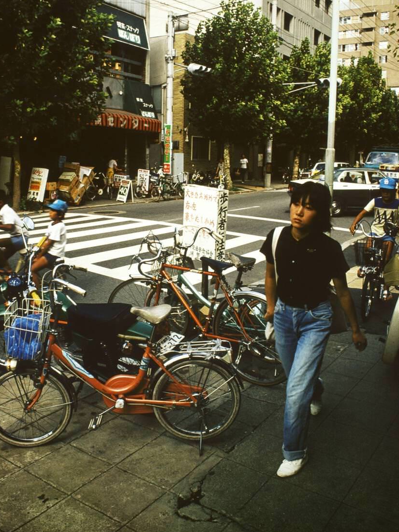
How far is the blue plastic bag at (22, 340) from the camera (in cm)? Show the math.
Edge pixels: (23, 316), (23, 360)
Actual size ≈ 31.0 cm
Size in the image = 360 - 316 = 44 px
Focal length ≈ 500 px
Distance = focal length · actual size / size in the image = 500 · 31.0 / 44 = 352.3 cm
